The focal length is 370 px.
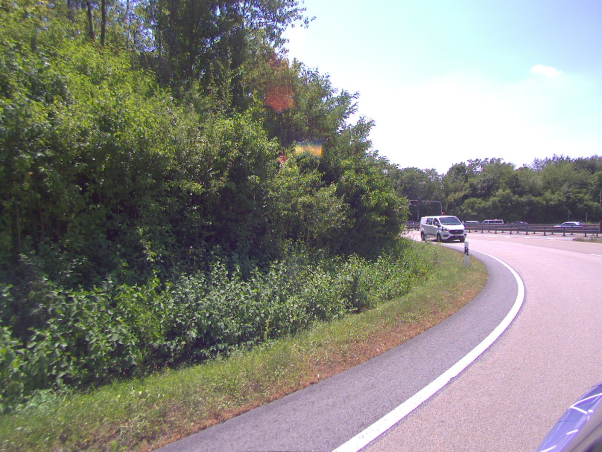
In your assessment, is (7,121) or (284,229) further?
(284,229)

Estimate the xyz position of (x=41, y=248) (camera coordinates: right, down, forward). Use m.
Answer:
(-3.61, 0.29, 5.02)

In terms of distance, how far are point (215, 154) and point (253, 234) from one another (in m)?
2.07

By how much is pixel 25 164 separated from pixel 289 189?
554 cm

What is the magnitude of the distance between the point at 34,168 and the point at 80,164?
0.68m

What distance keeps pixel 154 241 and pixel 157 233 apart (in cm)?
26

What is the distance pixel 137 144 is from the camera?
5815mm

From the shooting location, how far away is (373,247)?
12.3 m

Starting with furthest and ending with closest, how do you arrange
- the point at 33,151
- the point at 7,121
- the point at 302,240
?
the point at 302,240, the point at 33,151, the point at 7,121

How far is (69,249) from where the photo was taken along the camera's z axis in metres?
5.61

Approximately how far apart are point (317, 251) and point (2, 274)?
6.41 meters

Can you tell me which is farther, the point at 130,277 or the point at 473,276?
the point at 473,276

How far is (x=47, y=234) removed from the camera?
5.91 metres

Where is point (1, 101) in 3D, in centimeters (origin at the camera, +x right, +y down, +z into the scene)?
(-407, -162, 486)

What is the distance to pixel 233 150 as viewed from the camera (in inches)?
290

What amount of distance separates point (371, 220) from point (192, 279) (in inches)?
299

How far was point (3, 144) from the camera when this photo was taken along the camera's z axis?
463 cm

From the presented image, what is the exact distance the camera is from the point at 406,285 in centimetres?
986

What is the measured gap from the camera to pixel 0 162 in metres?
4.87

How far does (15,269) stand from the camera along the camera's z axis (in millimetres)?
4650

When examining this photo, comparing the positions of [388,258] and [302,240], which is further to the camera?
[388,258]

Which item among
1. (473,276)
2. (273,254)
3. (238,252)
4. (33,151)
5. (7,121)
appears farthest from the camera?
(473,276)

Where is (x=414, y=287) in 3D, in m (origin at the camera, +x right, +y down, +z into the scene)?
(3.15, 1.65, 10.65)
